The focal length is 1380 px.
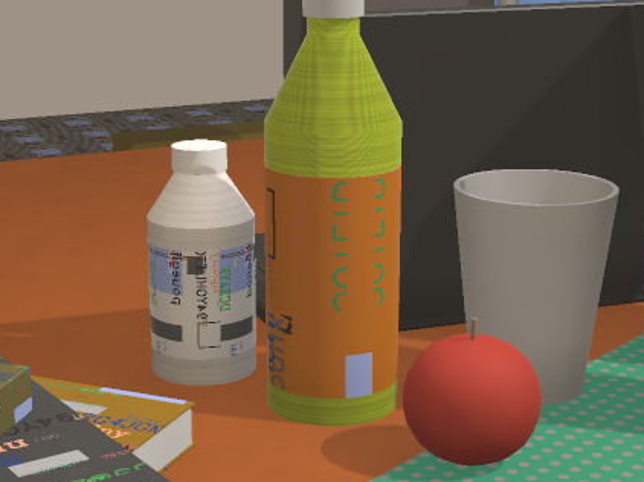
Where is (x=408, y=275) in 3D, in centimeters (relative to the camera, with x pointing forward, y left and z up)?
(82.3, -5.1, -2.0)

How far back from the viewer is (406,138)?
781 mm

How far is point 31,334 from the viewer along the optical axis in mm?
835

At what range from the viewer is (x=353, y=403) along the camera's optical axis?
2.292 ft

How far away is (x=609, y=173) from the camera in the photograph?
2.762ft

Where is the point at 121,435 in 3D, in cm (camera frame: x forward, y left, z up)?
(63.2, 9.2, -8.9)

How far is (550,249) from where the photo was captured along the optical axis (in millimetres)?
693

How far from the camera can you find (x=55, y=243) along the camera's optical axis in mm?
1036

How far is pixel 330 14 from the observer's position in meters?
0.665

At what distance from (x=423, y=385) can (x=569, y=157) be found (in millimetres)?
245

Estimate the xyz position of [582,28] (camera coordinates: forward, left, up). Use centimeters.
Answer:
(79.0, -14.7, 12.1)

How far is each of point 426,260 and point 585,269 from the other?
0.452 ft

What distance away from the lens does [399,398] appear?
736 millimetres

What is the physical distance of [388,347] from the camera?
2.312ft
